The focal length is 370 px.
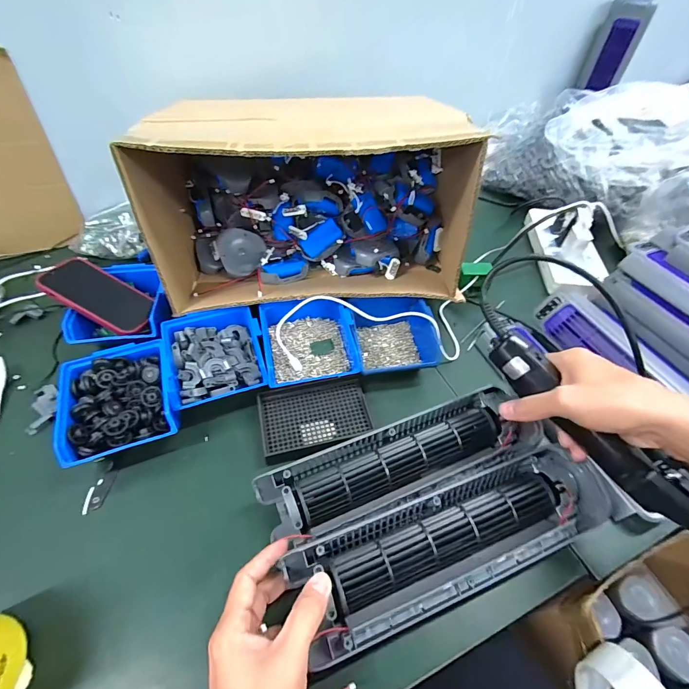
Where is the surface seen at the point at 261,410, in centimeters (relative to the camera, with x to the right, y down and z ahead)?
(-10.4, 8.4, 46.9)

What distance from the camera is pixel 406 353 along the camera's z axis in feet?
1.768

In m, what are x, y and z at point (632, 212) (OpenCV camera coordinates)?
(0.550, -0.253, 0.710)

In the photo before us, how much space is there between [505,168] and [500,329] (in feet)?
2.068

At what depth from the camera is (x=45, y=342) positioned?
0.567 m

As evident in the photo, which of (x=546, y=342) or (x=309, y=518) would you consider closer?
(x=309, y=518)

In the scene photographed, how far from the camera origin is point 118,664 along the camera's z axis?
331 millimetres

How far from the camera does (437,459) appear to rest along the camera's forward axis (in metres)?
0.401

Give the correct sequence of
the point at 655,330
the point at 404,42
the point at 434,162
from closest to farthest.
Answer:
the point at 655,330 < the point at 434,162 < the point at 404,42

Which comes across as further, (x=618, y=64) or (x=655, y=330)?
(x=618, y=64)

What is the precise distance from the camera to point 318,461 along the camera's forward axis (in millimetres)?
405

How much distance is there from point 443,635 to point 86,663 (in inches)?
12.84

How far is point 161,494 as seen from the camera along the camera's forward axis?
0.426 m

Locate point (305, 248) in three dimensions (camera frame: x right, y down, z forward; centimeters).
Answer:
(-6.3, -15.6, 60.4)

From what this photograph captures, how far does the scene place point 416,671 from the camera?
0.338 m

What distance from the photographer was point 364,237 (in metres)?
0.604

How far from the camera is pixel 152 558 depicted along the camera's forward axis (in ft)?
1.268

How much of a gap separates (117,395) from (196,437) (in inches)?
4.20

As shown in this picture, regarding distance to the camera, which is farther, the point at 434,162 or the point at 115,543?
the point at 434,162

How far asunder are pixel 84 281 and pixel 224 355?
26.5 cm

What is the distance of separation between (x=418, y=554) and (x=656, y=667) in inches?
27.25

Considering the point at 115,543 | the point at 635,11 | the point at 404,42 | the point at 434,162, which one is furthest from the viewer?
the point at 404,42

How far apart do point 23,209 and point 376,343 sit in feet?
2.121
